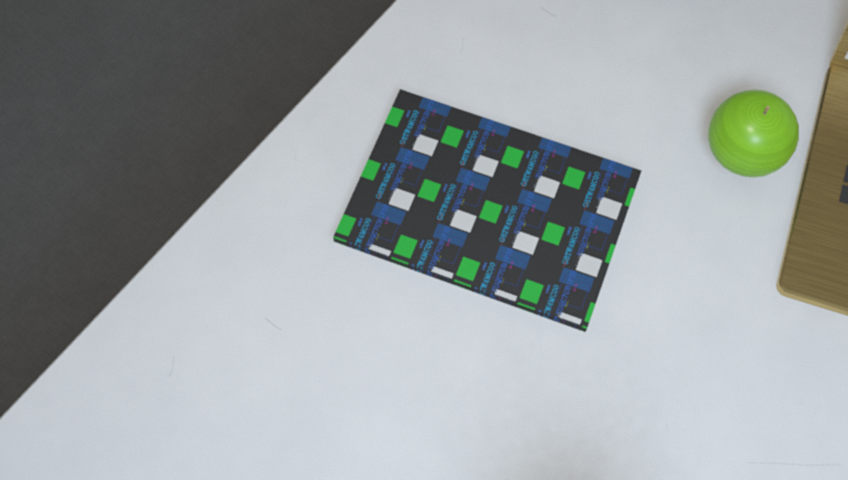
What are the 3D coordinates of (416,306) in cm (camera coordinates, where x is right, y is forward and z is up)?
(-0.6, 90.4, -5.2)

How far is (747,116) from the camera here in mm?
899

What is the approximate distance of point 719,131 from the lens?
91.2 cm

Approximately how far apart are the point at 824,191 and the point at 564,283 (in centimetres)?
22.9

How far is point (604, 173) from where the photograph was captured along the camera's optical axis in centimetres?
93.9

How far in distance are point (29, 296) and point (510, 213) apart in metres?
0.896

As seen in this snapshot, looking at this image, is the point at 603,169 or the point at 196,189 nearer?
the point at 603,169

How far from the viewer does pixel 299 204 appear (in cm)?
93.8

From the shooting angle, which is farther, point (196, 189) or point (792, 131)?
point (196, 189)

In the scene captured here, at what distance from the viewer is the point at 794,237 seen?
91.6 centimetres

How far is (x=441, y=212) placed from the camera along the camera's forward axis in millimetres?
925

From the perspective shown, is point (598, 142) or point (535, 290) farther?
point (598, 142)

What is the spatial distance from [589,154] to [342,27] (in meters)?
0.876

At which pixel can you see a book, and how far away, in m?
(490, 209), 0.926 m

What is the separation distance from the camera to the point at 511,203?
3.046 feet

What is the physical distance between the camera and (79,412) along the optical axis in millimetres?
870

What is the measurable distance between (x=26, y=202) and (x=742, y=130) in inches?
43.05

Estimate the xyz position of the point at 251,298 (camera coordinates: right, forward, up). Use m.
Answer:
(-0.136, 0.906, -0.046)
